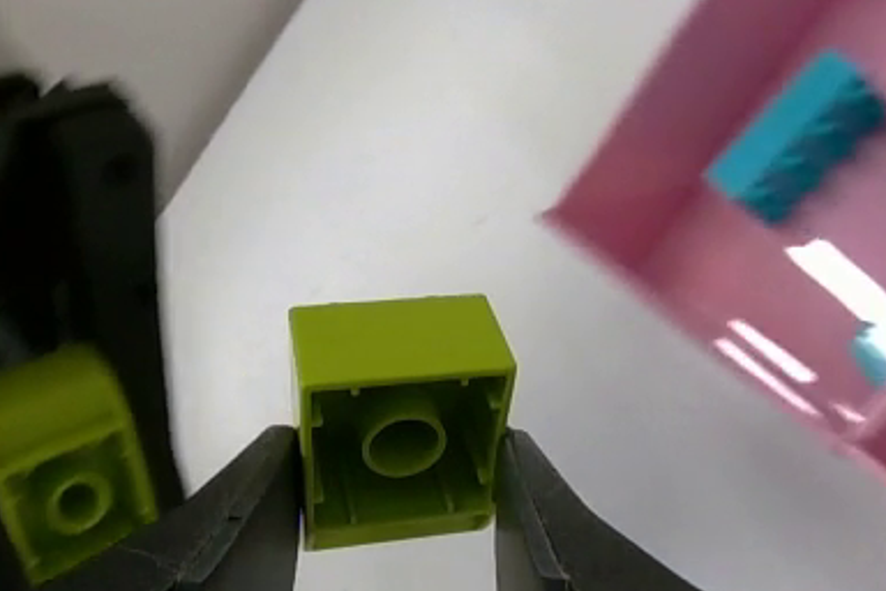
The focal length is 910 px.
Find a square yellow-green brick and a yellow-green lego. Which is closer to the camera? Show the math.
Square yellow-green brick: at (404, 384), depth ≈ 14.1 cm
Yellow-green lego: at (51, 430), depth ≈ 20.0 cm
Compare the depths: 14.1 < 20.0
Closer: square yellow-green brick
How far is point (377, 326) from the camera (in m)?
0.141
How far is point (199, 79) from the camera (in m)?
0.697
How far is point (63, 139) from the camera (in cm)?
19.1
